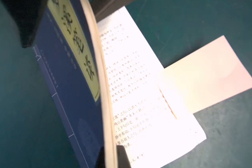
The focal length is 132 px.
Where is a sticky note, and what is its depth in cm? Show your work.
Pixel: (209, 72)
Opposite edges: (167, 101), (240, 60)
Size in pixels = sqrt((240 - 167)**2 + (101 - 60)**2) = 84 px
Actual size ~ 8.4 cm
Depth = focal length * actual size / size in pixels = 132 * 8.4 / 84 = 13.2 cm
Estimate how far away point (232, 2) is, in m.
0.150
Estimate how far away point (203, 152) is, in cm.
13.2
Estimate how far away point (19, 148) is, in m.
0.161
